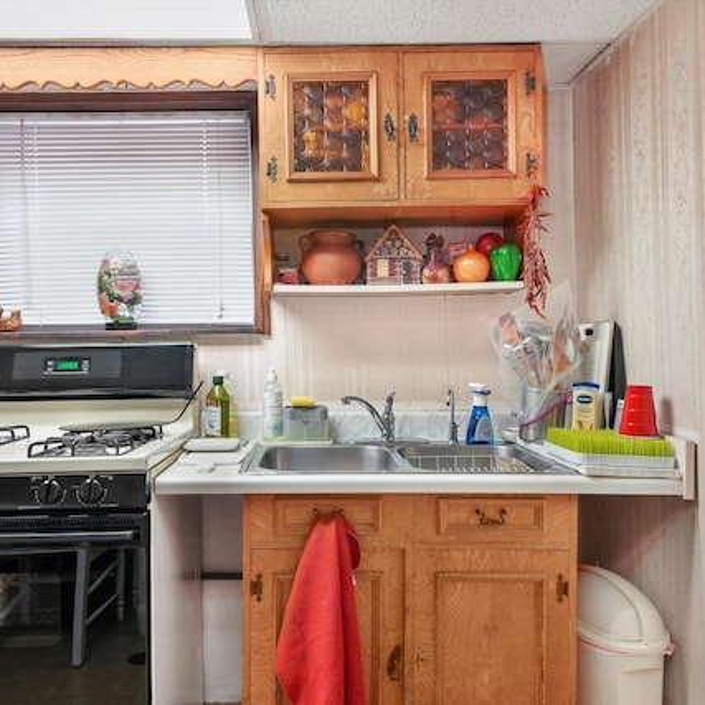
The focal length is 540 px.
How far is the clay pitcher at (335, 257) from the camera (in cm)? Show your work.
Edge pixels: (299, 262), (363, 262)
Actual size ≈ 22.6 cm
Size in the image = 363 - 299 = 64 px
Distance from the camera = focal length · actual size / size in the image = 540 · 22.6 / 64 = 190.7 cm
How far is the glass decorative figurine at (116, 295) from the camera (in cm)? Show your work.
Edge pixels: (119, 250), (119, 330)
Actual size ≈ 29.9 cm
Size in the image = 330 - 250 = 80 px
Distance from the camera = focal length · actual size / size in the image = 540 · 29.9 / 80 = 201.8 cm
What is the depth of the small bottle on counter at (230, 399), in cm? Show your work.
Edge pixels: (225, 370), (232, 437)
Actual size ≈ 25.2 cm
Size in the image = √((232 - 225)² + (437 - 370)²) = 67 px
Distance from the camera = focal length · actual size / size in the image = 540 · 25.2 / 67 = 203.1 cm
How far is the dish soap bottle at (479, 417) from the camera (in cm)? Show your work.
Edge pixels: (479, 383), (479, 444)
Actual size ≈ 21.9 cm
Size in the image = 444 - 383 = 61 px
Distance from the camera = focal length · actual size / size in the image = 540 · 21.9 / 61 = 193.9 cm
